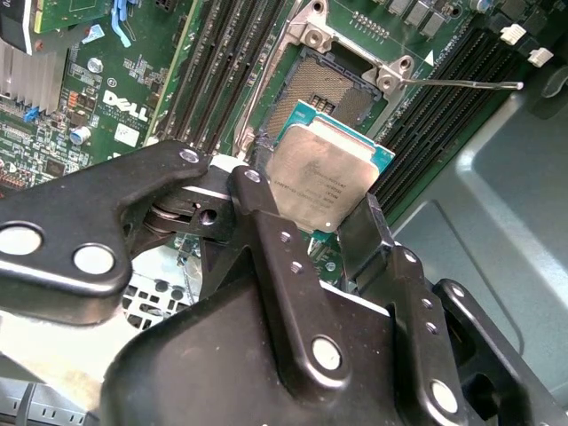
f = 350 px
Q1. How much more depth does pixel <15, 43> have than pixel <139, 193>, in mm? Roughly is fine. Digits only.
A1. 41

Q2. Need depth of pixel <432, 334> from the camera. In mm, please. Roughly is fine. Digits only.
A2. 87

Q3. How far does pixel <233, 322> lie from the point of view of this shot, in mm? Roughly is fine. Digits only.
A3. 67

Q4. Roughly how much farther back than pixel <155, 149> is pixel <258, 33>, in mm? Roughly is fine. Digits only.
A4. 81

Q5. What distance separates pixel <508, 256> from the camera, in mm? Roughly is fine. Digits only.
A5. 162

